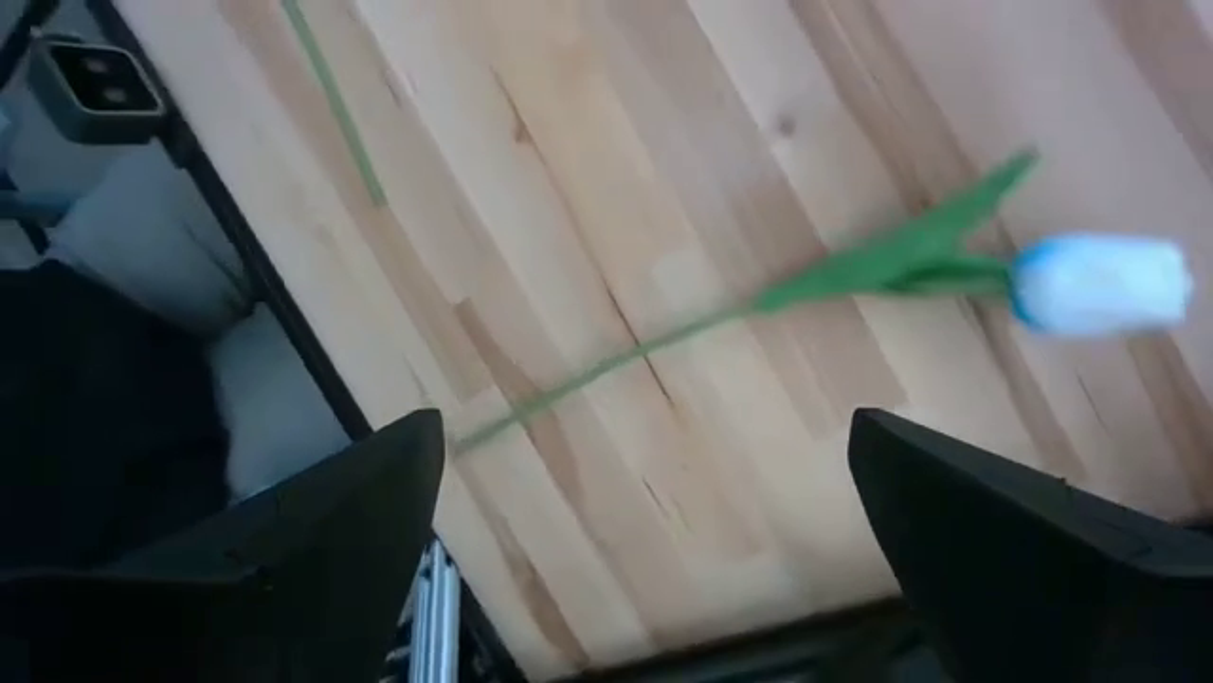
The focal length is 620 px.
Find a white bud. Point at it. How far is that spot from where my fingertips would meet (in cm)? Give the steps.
Where the fingertips would meet: pixel (662, 440), depth ≈ 10.9 cm
White bud: pixel (1098, 285), depth ≈ 19.1 cm
Forward = object depth - fingertip depth = 19.1 - 10.9 = 8.2 cm
Right of the fingertips ≈ 14.4 cm
Down from the fingertips ≈ -3.4 cm
Straight-line distance = sqrt(forward^2 + right^2 + down^2) = sqrt(8.2^2 + 14.4^2 + (-3.4)^2) = 16.9 cm
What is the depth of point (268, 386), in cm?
63.0
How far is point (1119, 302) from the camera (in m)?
0.188
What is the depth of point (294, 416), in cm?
62.0
